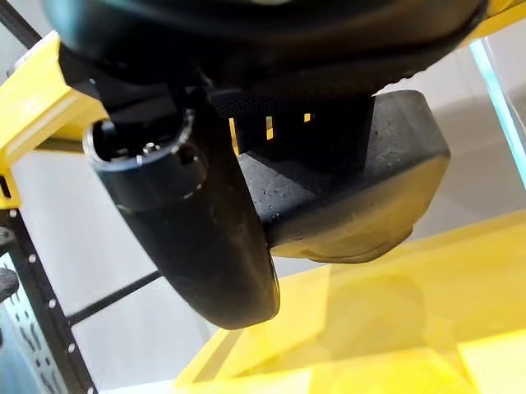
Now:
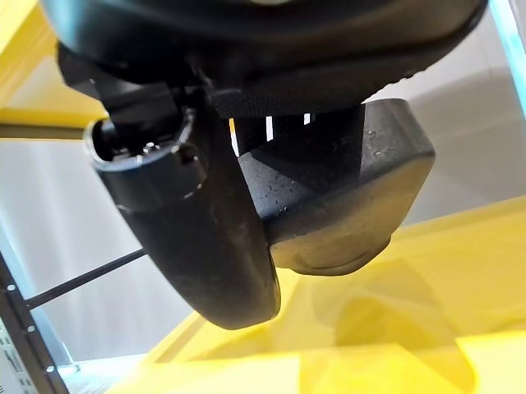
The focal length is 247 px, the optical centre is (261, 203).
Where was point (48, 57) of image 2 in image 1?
hidden
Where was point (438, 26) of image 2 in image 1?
on the gripper
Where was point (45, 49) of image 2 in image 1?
hidden
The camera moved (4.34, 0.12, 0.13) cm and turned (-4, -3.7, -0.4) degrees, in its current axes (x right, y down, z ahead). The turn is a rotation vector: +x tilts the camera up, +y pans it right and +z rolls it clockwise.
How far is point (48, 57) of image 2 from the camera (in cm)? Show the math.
Match in image 1: hidden, so can't triangulate
Depth by eye ≈ 17.8 cm
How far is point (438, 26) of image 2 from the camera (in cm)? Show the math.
Match in image 1: it moves with the camera, so can't triangulate
Depth by eye ≈ 4.7 cm
